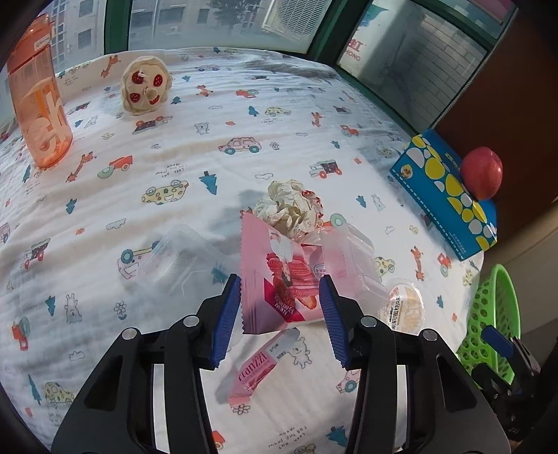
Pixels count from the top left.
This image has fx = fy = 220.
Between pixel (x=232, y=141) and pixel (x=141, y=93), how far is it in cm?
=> 15.2
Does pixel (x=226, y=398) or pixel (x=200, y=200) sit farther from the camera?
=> pixel (x=200, y=200)
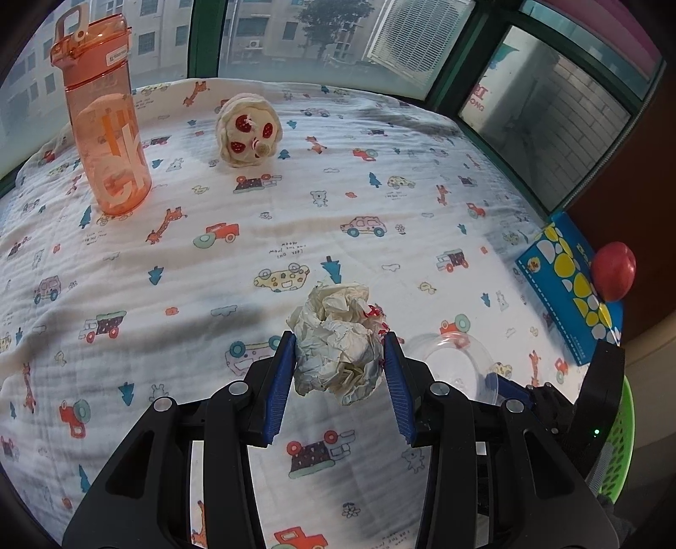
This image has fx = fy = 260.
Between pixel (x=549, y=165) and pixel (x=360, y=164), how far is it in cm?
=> 101.2
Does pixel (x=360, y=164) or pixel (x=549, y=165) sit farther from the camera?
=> pixel (x=549, y=165)
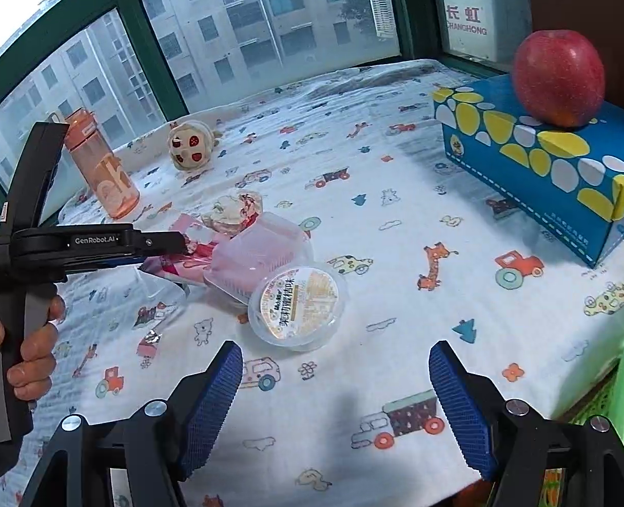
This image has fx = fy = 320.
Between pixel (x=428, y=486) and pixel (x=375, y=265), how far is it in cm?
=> 17.5
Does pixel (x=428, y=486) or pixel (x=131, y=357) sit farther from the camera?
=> pixel (x=131, y=357)
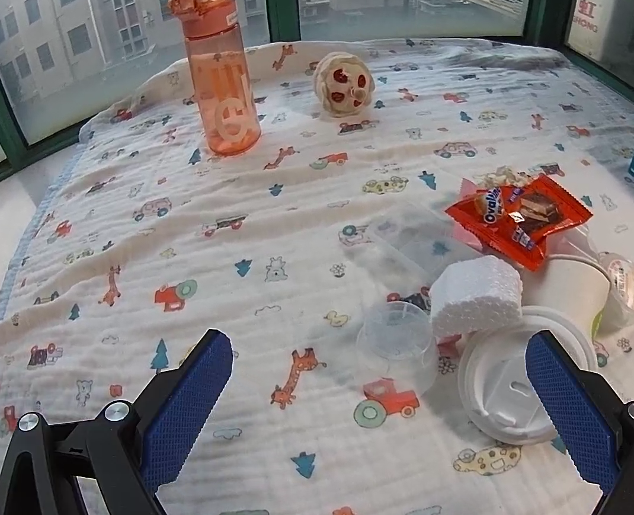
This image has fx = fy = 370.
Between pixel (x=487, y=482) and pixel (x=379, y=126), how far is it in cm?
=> 42.6
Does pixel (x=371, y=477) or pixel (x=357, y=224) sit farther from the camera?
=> pixel (x=357, y=224)
